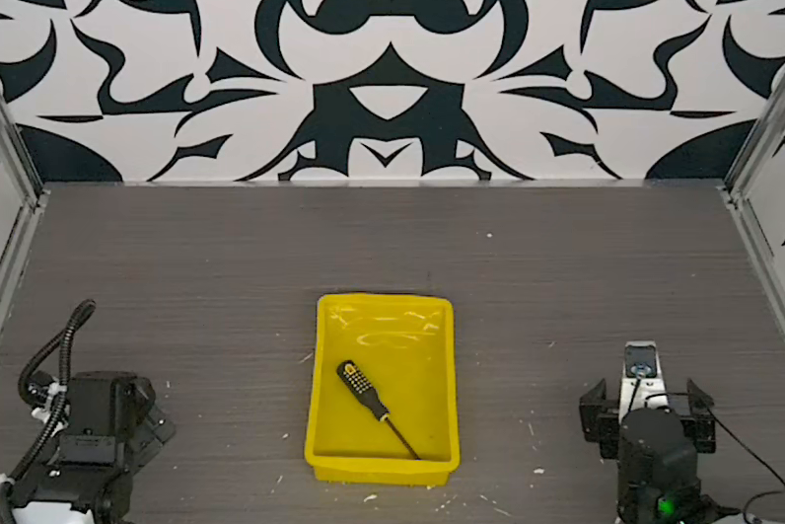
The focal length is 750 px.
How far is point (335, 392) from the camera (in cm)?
99.2
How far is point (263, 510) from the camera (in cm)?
89.2
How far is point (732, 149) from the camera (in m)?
1.236
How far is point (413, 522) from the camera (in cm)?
88.7
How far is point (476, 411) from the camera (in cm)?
97.9
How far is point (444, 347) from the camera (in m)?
0.959
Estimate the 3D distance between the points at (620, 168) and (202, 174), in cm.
70.8
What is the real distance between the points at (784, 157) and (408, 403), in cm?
72.2
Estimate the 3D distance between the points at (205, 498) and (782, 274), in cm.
94.0
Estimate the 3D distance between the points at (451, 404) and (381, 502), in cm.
14.5
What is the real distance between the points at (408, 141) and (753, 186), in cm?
58.4
